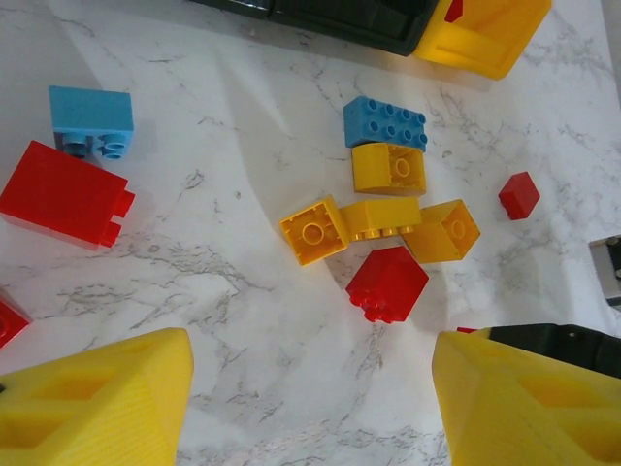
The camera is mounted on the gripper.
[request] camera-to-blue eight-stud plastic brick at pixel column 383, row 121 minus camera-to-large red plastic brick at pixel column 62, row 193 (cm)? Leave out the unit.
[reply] 11.9
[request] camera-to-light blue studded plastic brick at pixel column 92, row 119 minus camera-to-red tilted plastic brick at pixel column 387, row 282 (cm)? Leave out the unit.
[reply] -7.4
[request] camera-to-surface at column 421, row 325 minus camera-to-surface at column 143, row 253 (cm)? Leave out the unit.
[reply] 9.4
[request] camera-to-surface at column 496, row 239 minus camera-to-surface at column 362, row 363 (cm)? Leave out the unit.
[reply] 9.9
